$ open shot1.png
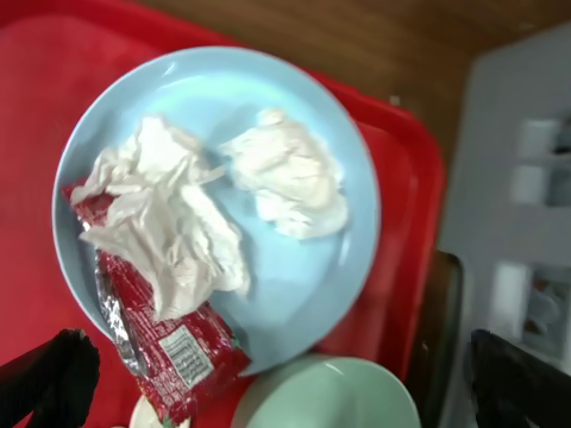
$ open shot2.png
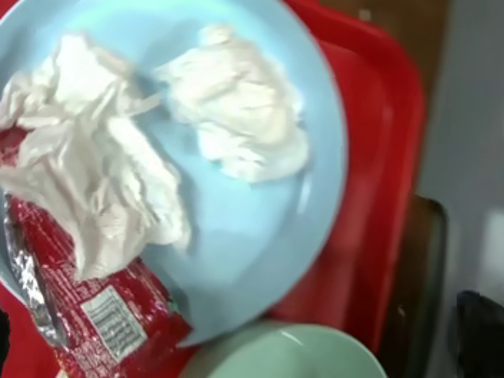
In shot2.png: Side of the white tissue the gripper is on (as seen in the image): right
